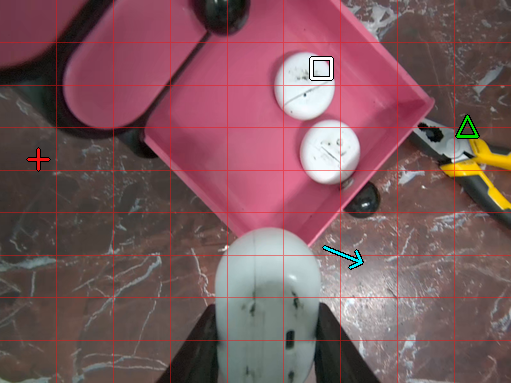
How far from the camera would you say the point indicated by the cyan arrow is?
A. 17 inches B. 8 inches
B.
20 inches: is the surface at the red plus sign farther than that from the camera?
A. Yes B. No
B.
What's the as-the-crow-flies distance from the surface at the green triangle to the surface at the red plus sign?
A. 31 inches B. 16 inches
B.
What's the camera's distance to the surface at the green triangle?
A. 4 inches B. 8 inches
B.
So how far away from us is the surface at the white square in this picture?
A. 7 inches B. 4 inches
A.
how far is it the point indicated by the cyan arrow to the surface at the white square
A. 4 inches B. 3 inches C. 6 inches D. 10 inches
C.
